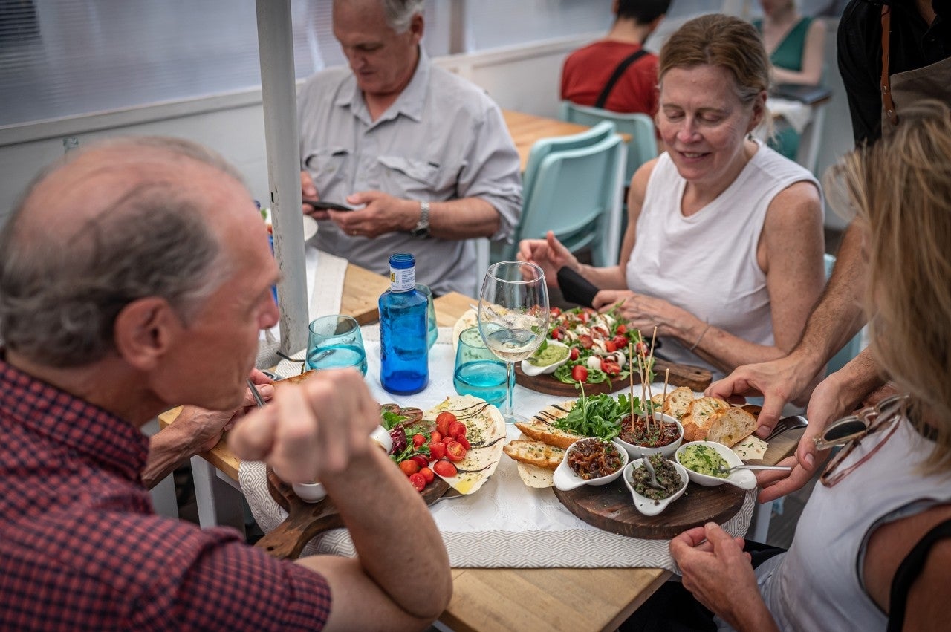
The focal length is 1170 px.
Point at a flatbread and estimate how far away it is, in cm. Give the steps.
Position in the image: (476, 437)
Opposite edges: (469, 395), (478, 489)
Span in the image = sqrt((478 - 469)^2 + (489 - 395)^2) = 94 px
Real span ≈ 11.9 cm
Depth = focal length * real span / span in the image = 1170 * 11.9 / 94 = 148.1 cm
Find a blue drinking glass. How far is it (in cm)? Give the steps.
Position in the image: (478, 369)
Opposite edges: (462, 330), (495, 405)
Span in the image = sqrt((495 - 462)^2 + (405 - 330)^2) = 82 px
Real span ≈ 11.4 cm
Depth = focal length * real span / span in the image = 1170 * 11.4 / 82 = 162.7 cm
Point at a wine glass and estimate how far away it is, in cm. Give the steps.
Position in the image: (513, 316)
Opposite edges: (509, 421), (515, 261)
Span in the image = sqrt((515 - 509)^2 + (421 - 261)^2) = 160 px
Real span ≈ 21.3 cm
Depth = focal length * real span / span in the image = 1170 * 21.3 / 160 = 155.8 cm
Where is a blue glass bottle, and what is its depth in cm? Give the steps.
Position in the image: (403, 330)
Opposite edges: (403, 253), (404, 393)
Span in the image = sqrt((404 - 403)^2 + (393 - 253)^2) = 140 px
Real span ≈ 19.6 cm
Depth = focal length * real span / span in the image = 1170 * 19.6 / 140 = 163.8 cm
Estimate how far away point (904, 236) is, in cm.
114.9
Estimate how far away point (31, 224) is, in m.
1.041
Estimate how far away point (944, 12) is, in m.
1.624
